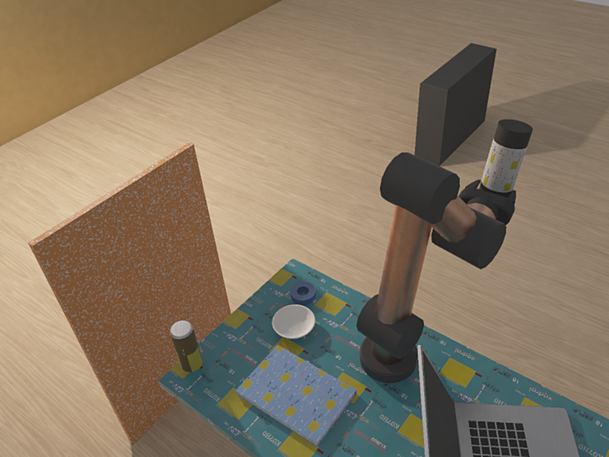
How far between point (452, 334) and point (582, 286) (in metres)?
0.624

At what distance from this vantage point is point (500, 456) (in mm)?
1144

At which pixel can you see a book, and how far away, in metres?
(297, 394), 1.276 metres

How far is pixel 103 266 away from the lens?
1550mm

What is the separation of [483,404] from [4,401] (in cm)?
177.1

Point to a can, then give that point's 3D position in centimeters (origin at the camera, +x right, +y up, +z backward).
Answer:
(186,346), at (-26.8, -26.6, -129.1)

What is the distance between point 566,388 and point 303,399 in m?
1.219

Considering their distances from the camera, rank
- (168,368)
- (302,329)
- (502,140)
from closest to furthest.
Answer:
(502,140) < (302,329) < (168,368)

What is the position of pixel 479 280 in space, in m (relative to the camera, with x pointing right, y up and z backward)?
(0.751, -0.223, -2.440)

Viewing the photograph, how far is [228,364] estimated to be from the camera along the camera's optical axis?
4.491ft

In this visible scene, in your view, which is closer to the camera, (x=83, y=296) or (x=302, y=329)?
(x=302, y=329)

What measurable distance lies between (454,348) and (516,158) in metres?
0.468

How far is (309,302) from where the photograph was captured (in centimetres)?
149.4

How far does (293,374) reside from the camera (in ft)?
4.325

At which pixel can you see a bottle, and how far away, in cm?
(505, 157), 128.4 cm

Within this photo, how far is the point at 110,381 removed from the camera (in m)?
1.749

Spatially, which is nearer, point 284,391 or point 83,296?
point 284,391

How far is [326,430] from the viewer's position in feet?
3.990

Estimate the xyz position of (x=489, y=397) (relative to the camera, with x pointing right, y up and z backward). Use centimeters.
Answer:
(40.9, -37.4, -125.9)

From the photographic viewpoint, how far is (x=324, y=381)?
4.262 feet
